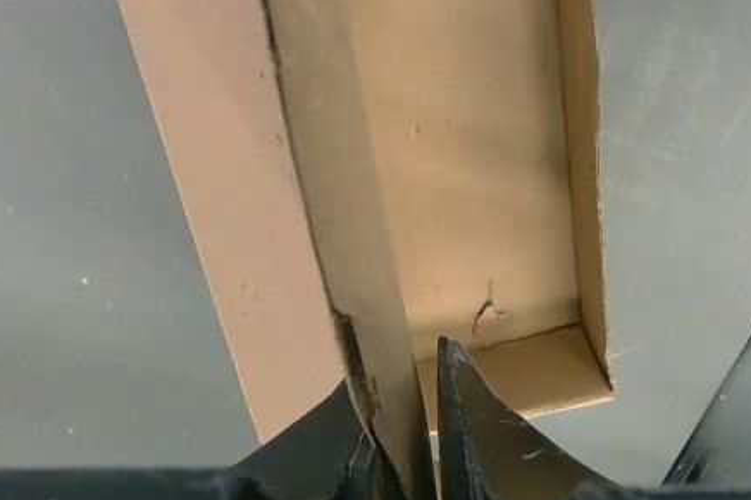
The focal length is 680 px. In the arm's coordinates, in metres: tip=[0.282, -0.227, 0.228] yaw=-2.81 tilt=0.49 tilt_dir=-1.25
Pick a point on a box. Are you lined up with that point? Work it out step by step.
Box: at (366, 28)
Spot straight below the gripper: (420, 151)
Error right in the picture ≈ -0.026 m
Error up in the picture ≈ 0.063 m
Picture right, in the arm's axes = (cos(yaw), sin(yaw)) = (cos(-2.81), sin(-2.81)) = (-0.946, -0.326)
Picture up, in the arm's axes = (-sin(yaw), cos(yaw)) = (0.326, -0.946)
Move = error right × picture right + error up × picture up = -0.026 × (-0.946, -0.326) + 0.063 × (0.326, -0.946) = (0.045, -0.051) m
New position = tip + move = (0.282, -0.227) + (0.045, -0.051) = (0.327, -0.278) m
Length of the move = √(0.045² + (-0.051)²) = 0.068 m
Lined up (within 0.02 m)? 0.068 ≥ 0.02, so no
